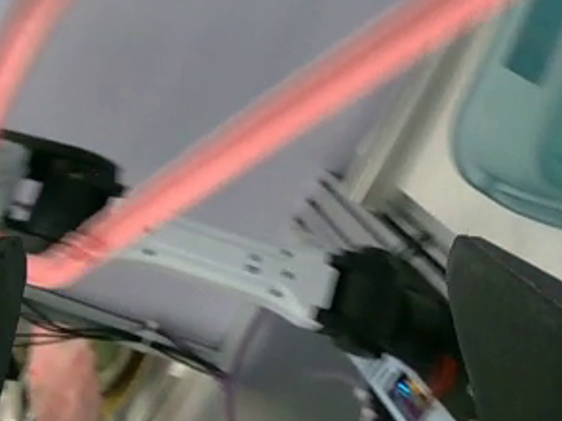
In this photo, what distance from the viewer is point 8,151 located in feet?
1.873

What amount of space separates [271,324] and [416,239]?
0.243 metres

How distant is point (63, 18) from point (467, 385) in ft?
1.714

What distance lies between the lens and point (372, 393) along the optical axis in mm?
766

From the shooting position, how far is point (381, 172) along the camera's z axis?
850mm

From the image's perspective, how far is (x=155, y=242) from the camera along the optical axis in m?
0.596

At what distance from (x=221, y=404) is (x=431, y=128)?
437 mm

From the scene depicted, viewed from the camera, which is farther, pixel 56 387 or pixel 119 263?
pixel 56 387

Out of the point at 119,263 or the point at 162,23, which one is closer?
the point at 162,23

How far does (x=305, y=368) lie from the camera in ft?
2.841

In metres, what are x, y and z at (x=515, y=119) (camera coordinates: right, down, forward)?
(0.216, -0.085, 0.696)

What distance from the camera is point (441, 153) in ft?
2.681

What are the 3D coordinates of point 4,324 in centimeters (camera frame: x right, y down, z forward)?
(-5.1, 2.1, 13.6)

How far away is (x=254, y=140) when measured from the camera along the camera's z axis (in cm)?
27.4

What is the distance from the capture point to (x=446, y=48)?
830mm

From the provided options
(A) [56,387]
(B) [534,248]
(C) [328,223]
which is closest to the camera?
(B) [534,248]

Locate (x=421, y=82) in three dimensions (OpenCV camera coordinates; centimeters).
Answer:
(15.8, -14.4, 84.1)

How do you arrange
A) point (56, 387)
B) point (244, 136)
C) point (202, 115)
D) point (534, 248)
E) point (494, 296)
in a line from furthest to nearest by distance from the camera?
point (56, 387) → point (202, 115) → point (534, 248) → point (244, 136) → point (494, 296)

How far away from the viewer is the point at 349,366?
0.808 m

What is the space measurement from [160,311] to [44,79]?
0.348 m

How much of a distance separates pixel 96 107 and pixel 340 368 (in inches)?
15.14

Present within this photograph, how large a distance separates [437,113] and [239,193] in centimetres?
26.3

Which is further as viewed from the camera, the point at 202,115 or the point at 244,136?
the point at 202,115
